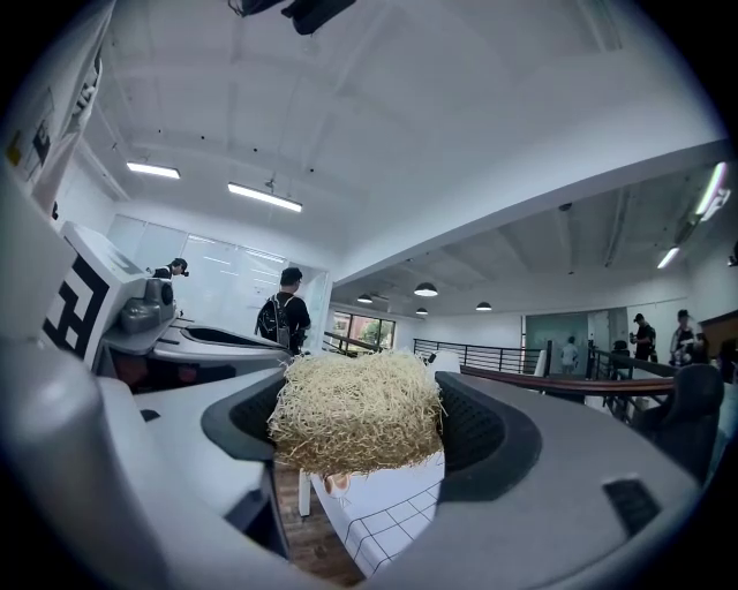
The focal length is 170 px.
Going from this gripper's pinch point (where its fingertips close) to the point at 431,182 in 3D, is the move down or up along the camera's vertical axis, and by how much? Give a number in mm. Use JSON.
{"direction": "up", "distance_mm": 1282}

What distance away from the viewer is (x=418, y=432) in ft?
0.200

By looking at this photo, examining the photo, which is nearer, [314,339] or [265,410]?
[265,410]

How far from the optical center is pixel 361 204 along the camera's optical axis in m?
3.093

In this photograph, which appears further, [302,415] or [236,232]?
[236,232]

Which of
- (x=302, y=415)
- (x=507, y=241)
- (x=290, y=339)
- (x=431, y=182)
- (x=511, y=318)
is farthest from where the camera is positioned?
(x=511, y=318)

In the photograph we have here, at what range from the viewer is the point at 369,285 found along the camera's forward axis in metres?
6.176

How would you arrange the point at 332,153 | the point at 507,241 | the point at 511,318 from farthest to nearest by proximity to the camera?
1. the point at 511,318
2. the point at 507,241
3. the point at 332,153

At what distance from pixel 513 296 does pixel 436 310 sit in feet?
9.389

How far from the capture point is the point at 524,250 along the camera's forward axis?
331.6 cm

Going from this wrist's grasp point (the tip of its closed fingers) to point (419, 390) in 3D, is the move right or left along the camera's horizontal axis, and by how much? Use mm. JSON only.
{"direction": "right", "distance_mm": 30}

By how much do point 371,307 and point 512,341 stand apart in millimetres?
4920

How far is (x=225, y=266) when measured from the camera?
282.4cm

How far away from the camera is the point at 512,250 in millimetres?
3459

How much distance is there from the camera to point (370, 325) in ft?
20.592

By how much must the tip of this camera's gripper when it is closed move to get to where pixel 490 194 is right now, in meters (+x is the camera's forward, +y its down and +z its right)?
(1.012, -0.823, 1.004)

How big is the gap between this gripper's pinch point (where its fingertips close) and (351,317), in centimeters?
607.6

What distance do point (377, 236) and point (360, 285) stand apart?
11.546 ft

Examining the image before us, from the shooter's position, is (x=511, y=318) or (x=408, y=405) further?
(x=511, y=318)

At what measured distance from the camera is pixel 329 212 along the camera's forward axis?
11.060ft

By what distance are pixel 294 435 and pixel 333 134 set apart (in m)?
3.054

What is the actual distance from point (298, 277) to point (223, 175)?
294.2 centimetres

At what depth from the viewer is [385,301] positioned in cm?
646.4

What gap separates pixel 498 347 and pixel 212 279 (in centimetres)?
780.5

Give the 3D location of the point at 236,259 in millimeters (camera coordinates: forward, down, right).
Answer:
(2943, -593, -2534)

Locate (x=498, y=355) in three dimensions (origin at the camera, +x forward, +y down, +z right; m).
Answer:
(4.729, 2.158, 4.358)

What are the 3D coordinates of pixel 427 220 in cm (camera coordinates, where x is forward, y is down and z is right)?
(172.9, -74.0, 65.0)
